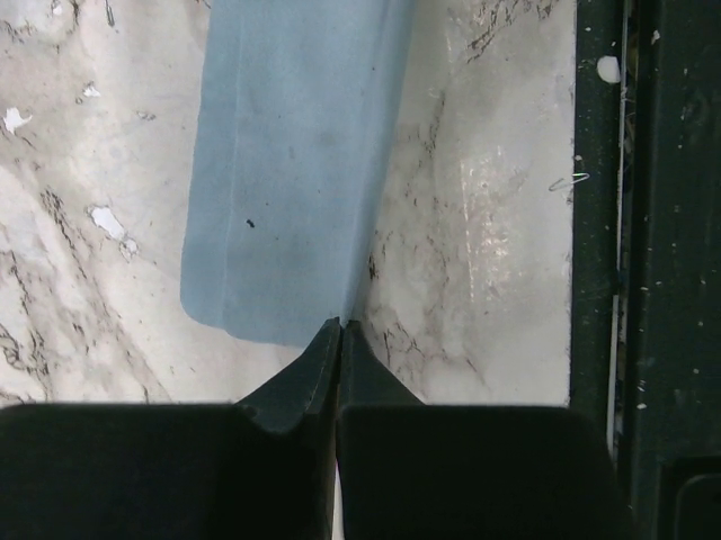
<question>How far away from the viewer does the point at (x=341, y=163) sit?
A) 14 cm
B) 10 cm</question>
<answer>A)</answer>
<question>Estimate how far the point at (x=341, y=163) lies from the point at (x=337, y=54) in the physical scene.
A) 2 cm
B) 1 cm
C) 3 cm</question>
<answer>C)</answer>
<question>Please give distance of the point at (x=14, y=173) from the point at (x=264, y=209).
A) 8 cm
B) 4 cm</question>
<answer>A)</answer>
<question>Which sits further from the lens, the point at (x=36, y=276) or the point at (x=337, y=54)?
A) the point at (x=337, y=54)
B) the point at (x=36, y=276)</question>
<answer>B)</answer>
<question>Let me know the depth of the point at (x=264, y=209).
A) 25 cm
B) 8 cm
C) 14 cm
D) 5 cm</question>
<answer>C)</answer>
<question>What's the depth of the point at (x=110, y=170) in this frame?
A) 39 cm
B) 14 cm
C) 24 cm
D) 64 cm</question>
<answer>B)</answer>
<question>how far is it the point at (x=36, y=276) to the point at (x=667, y=468)
A) 87 cm
B) 24 cm
C) 46 cm
D) 13 cm</question>
<answer>B)</answer>
<question>I'd like the distance from the camera to the point at (x=14, y=173).
A) 8 cm
B) 14 cm
C) 26 cm</question>
<answer>B)</answer>
